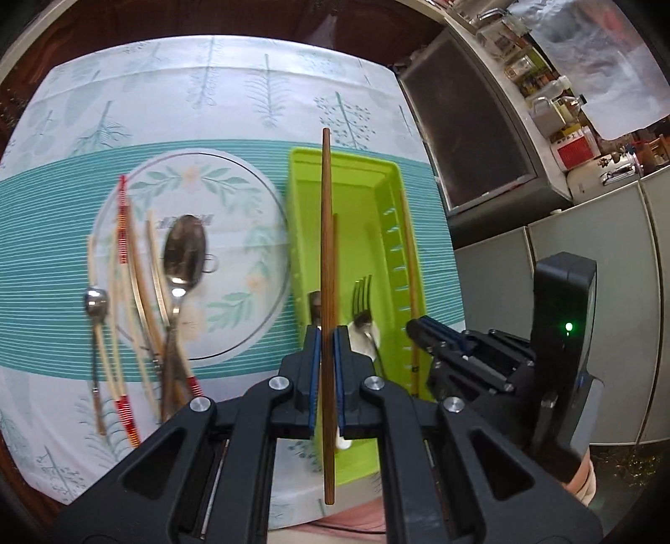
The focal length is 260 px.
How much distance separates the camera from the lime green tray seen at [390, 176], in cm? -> About 26.5 cm.
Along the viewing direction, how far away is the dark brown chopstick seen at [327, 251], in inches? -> About 5.2 in.
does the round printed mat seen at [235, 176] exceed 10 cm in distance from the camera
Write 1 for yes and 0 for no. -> 1
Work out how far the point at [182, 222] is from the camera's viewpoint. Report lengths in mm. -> It's about 187 mm away.
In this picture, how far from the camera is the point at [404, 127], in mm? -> It's 352 mm away.
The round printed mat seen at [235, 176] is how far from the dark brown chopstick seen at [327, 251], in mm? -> About 160 mm, straight-line.
